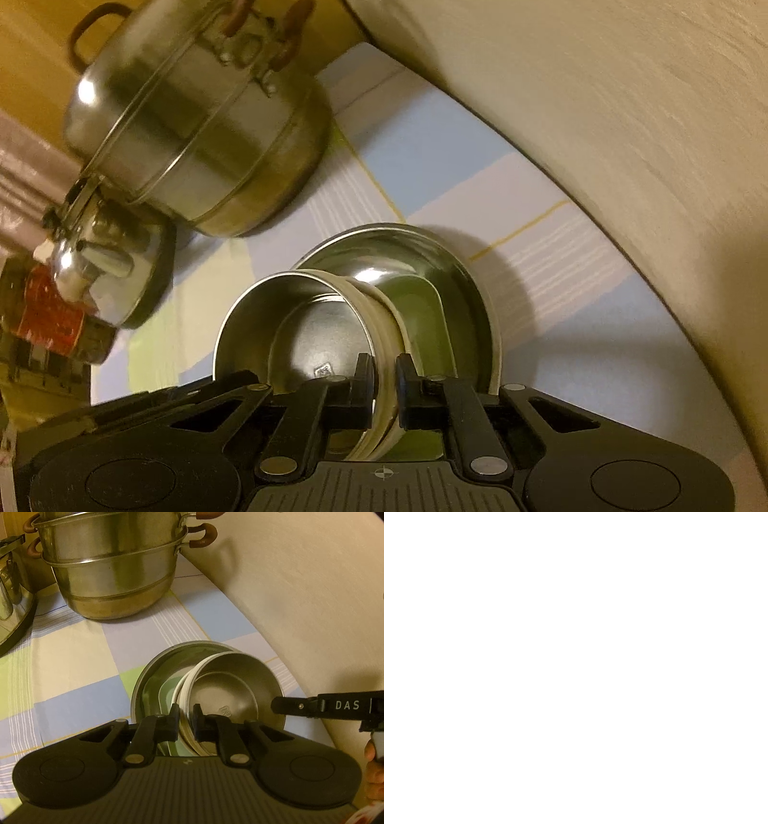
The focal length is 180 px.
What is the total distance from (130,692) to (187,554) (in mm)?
463

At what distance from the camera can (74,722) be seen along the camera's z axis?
21.1 cm

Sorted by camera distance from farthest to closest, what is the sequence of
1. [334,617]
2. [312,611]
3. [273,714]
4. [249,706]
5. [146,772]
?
[312,611]
[334,617]
[249,706]
[273,714]
[146,772]

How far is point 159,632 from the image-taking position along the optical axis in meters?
0.32

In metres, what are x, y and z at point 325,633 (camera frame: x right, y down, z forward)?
(0.234, -0.054, 0.235)

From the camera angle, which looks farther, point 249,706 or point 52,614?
point 52,614

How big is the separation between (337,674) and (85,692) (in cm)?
41.7

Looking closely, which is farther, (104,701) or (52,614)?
(52,614)

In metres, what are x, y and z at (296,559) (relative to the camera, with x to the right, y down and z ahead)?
(0.187, -0.182, 0.226)

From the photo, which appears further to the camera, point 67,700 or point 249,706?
point 67,700

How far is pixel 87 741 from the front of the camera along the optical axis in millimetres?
72

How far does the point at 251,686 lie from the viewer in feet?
0.62

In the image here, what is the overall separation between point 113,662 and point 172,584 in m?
0.24

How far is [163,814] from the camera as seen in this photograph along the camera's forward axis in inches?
1.40

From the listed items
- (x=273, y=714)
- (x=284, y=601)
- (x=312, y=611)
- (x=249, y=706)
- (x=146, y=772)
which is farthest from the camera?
(x=284, y=601)

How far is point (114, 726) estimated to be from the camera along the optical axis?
87mm

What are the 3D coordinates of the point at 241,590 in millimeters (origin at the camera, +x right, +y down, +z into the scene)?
(124, -173, 377)

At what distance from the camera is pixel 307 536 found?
0.599 ft

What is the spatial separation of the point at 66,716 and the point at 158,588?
0.870ft

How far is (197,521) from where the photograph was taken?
383mm

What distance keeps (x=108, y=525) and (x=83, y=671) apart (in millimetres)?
221

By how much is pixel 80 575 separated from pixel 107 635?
0.392 feet

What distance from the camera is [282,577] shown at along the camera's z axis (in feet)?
0.89
